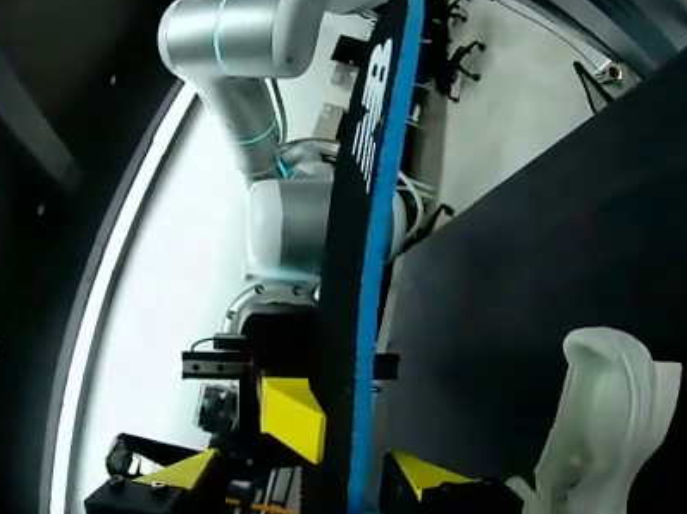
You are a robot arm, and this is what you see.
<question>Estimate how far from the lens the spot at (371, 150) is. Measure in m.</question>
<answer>0.096 m</answer>
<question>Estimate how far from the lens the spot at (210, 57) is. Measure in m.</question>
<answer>0.358 m</answer>
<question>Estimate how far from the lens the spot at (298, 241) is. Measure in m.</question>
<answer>0.361 m</answer>
